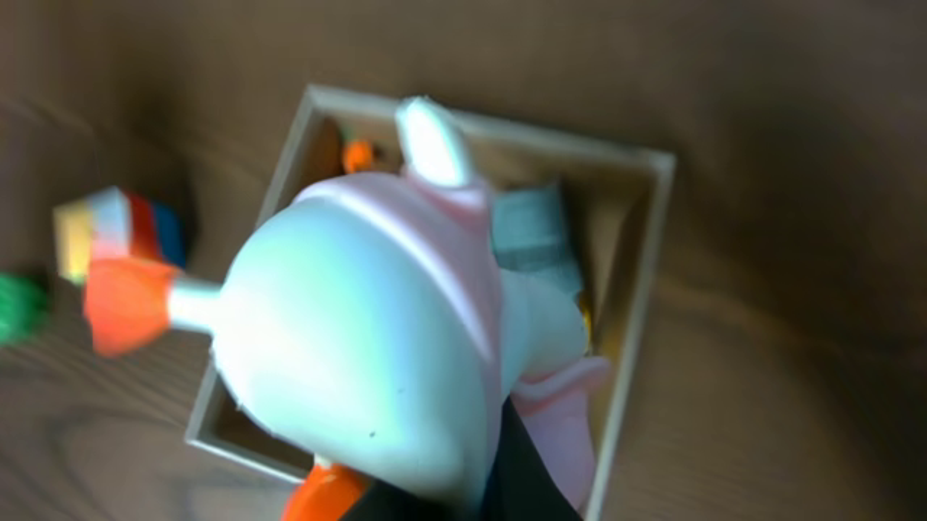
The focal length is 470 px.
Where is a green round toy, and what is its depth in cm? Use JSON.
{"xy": [23, 301], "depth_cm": 34.1}
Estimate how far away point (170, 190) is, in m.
0.364
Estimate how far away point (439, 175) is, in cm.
8.7
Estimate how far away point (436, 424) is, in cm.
6.5
